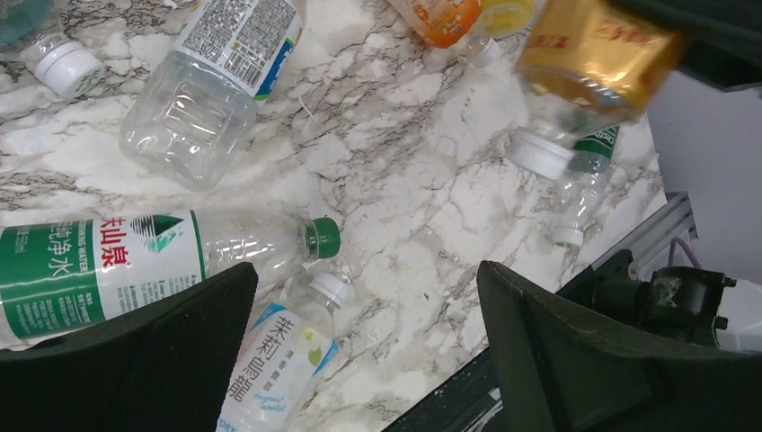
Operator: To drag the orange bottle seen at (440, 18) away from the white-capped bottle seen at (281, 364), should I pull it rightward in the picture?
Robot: Yes.
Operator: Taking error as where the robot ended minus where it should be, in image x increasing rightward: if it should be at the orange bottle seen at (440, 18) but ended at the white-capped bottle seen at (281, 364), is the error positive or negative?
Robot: Negative.
